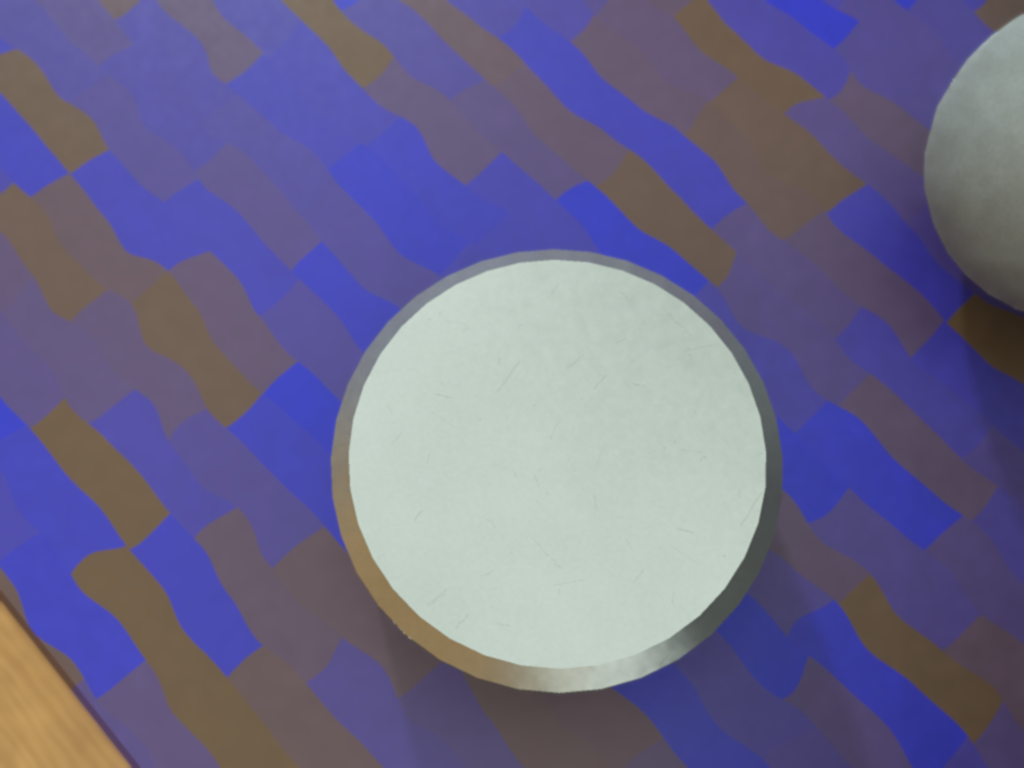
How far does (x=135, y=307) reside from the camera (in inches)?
9.41

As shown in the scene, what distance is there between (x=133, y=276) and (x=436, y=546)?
10.6 cm

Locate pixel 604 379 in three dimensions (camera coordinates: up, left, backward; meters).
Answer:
(0.001, -0.017, -0.196)

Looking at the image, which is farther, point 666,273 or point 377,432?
point 666,273

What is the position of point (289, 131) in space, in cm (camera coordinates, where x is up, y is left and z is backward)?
(6.1, 5.4, -25.2)

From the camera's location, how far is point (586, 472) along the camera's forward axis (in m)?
0.191

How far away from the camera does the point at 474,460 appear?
0.631ft

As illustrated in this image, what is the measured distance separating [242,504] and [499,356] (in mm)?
70

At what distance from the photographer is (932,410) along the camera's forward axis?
0.230m

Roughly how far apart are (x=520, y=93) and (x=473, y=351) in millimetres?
86

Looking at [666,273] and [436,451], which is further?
[666,273]

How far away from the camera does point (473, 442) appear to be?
0.193 m

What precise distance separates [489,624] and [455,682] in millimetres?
37

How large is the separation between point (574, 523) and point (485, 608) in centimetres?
2.2

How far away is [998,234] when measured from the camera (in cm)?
19.8

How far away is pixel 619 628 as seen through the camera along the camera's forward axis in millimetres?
183

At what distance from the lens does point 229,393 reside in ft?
0.764

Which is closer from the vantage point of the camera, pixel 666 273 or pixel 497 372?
pixel 497 372

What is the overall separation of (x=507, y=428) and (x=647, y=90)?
4.14 inches

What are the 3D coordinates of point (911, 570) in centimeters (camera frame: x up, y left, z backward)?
(-3.9, -8.4, -22.0)

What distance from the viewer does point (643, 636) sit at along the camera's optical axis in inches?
7.20
